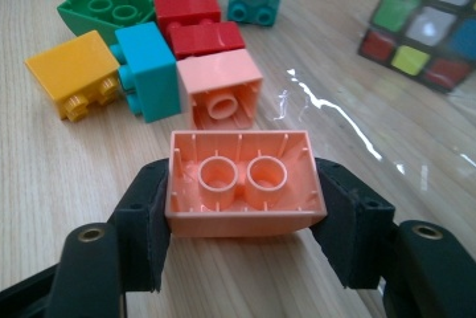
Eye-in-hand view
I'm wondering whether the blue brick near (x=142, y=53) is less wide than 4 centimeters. Yes.
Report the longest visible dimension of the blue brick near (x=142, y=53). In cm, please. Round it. 4 centimeters.
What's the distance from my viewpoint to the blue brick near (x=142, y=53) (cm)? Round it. 12 centimeters.
